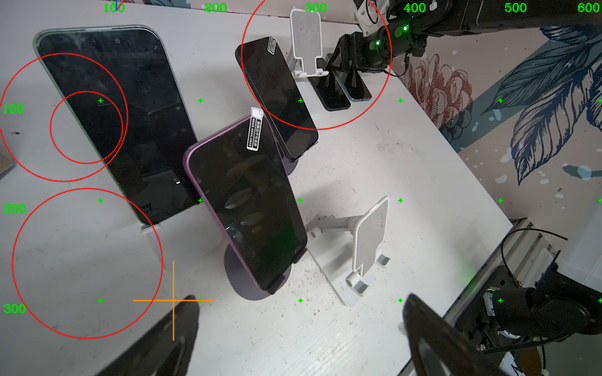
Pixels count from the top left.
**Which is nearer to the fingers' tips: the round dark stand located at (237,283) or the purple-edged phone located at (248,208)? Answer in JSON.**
{"result": "purple-edged phone"}

